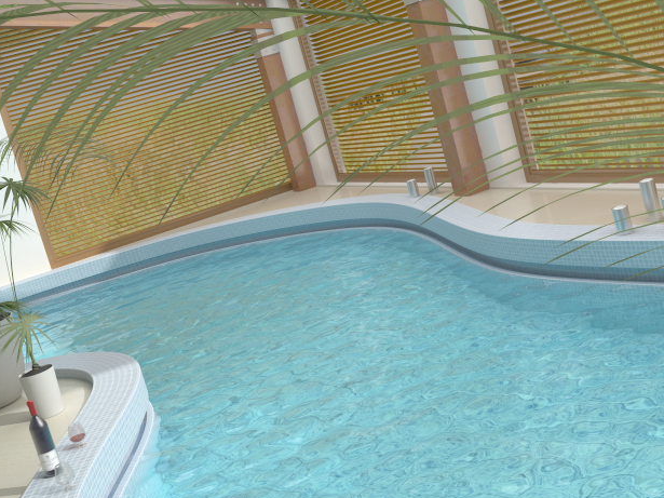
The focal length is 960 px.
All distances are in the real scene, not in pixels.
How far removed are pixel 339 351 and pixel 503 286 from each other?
58.7 inches

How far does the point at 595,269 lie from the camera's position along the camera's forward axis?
7269mm

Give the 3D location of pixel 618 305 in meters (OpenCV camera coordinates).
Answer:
(1.93, 0.38, 6.55)

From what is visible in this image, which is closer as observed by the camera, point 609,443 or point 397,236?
point 609,443

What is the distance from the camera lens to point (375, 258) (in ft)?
33.1

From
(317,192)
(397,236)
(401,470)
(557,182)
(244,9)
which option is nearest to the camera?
(244,9)

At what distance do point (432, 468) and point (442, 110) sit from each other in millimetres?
6301

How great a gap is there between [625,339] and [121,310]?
6699 mm

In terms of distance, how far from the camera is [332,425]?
5822 mm

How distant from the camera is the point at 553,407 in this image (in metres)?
5.21

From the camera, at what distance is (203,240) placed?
1344cm

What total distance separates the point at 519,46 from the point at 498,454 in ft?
21.0

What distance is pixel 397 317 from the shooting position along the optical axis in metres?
7.71

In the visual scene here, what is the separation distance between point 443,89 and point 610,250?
157 inches

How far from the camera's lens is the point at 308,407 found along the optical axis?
6.23 meters

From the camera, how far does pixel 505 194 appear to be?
33.3ft

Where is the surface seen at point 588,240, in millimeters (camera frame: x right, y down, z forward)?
(1883, -65, 7086)

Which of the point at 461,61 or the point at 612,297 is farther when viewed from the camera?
the point at 612,297

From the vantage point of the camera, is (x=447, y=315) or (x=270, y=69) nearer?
(x=447, y=315)

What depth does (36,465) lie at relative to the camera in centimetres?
576

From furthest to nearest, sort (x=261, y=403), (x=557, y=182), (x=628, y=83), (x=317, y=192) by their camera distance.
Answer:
(x=317, y=192)
(x=557, y=182)
(x=261, y=403)
(x=628, y=83)

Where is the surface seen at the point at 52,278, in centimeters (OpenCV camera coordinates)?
(-391, 41, 1327)

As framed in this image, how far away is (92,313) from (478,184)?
479 cm
